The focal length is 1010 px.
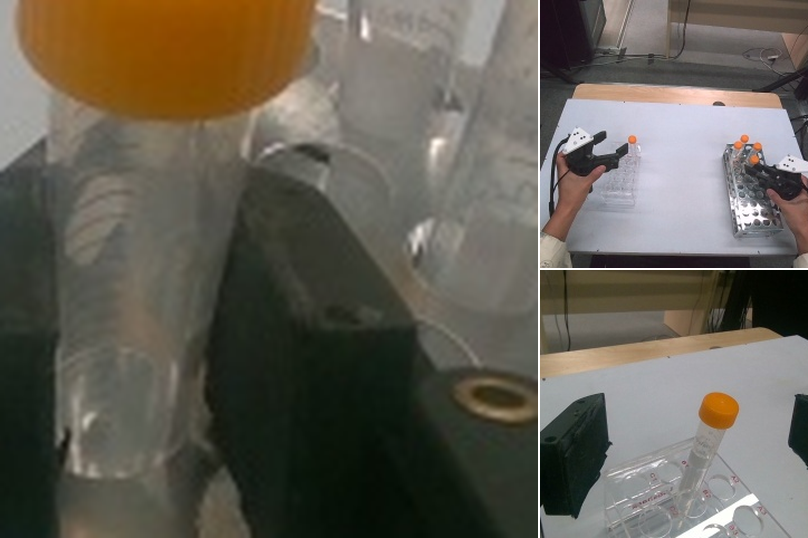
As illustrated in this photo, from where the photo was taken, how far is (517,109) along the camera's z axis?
11.2 cm

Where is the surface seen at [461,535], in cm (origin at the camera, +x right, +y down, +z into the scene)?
(1.2, 1.7, 6.8)

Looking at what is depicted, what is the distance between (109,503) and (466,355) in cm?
5.2

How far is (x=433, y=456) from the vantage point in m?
0.07

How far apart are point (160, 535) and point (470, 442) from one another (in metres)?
0.03

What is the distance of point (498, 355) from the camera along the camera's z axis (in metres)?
0.12

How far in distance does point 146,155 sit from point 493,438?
3.1cm

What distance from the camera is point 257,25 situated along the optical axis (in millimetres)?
68

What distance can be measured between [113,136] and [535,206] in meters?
0.06

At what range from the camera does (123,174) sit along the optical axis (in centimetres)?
7.6

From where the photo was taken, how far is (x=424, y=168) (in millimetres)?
144

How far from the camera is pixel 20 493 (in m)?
0.08

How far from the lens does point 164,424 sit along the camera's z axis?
94 mm

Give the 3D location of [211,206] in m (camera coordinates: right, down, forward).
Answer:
(-0.005, -0.005, 0.081)

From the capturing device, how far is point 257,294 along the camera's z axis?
0.279 ft

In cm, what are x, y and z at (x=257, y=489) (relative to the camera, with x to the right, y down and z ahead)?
(-0.1, 1.8, 8.6)
